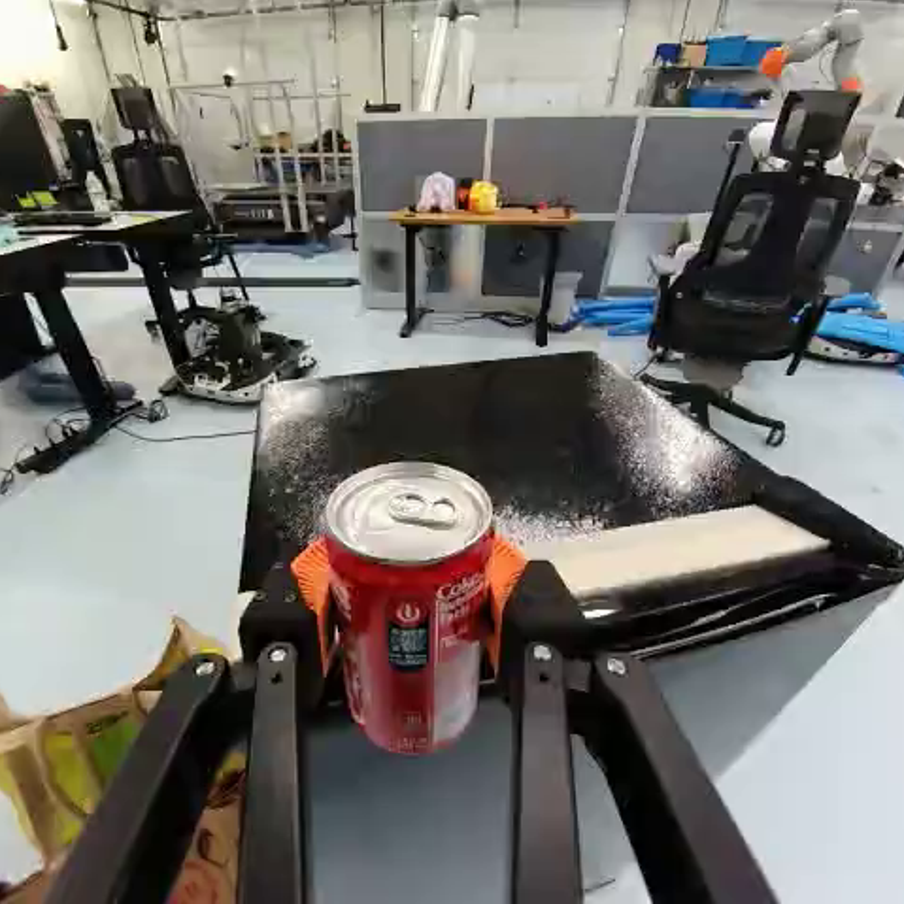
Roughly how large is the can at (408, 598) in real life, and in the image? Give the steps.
Real size ≈ 11.4 cm
Edge pixels: (408, 463), (408, 752)
Size in the image = 752 − 463 = 289 px
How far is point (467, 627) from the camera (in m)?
0.156
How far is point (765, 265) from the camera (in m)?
1.519
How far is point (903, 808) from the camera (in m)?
0.833
